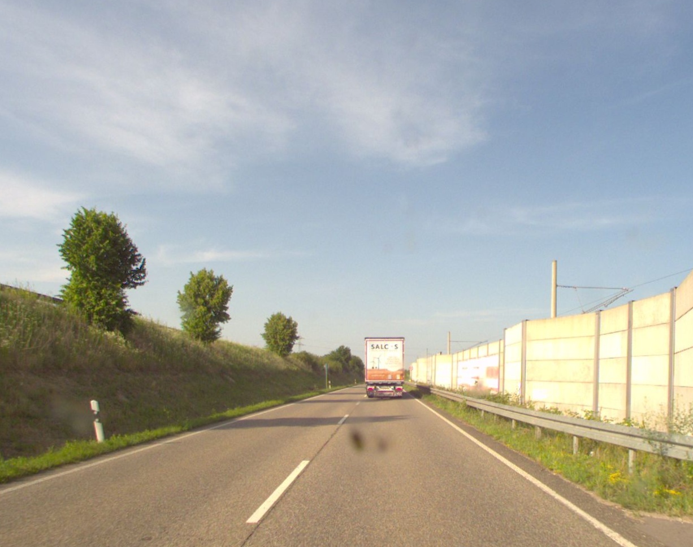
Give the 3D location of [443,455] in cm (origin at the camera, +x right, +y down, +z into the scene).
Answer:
(186, 340, 991)

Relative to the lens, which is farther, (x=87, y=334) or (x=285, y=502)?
(x=87, y=334)

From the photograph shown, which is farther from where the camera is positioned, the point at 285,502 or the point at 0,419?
the point at 0,419

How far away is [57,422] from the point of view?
1446cm

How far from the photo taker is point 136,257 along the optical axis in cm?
2873

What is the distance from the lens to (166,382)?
2470 cm

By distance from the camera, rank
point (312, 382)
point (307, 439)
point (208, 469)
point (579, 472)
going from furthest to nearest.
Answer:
point (312, 382)
point (307, 439)
point (208, 469)
point (579, 472)

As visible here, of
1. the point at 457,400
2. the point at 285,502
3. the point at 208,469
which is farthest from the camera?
the point at 457,400

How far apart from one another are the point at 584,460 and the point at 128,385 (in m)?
17.8

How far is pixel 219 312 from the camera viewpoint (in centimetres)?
4269

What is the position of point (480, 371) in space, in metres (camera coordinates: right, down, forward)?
(12.68, 9.14, 50.38)

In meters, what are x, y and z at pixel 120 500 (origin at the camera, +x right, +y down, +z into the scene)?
(-2.64, 2.64, 6.21)

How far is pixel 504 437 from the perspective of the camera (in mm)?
12036

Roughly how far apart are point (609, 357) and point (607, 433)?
14359mm

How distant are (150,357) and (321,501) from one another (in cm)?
2270

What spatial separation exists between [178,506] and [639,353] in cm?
1801

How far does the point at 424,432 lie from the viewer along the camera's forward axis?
14.3 metres

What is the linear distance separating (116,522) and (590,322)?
22257 millimetres

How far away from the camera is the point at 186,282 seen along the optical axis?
143ft

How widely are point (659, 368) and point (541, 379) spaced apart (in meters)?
8.61

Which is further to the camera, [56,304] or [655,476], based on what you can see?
[56,304]

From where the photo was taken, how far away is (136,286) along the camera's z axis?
1125 inches

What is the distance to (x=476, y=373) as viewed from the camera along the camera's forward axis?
52.3 m
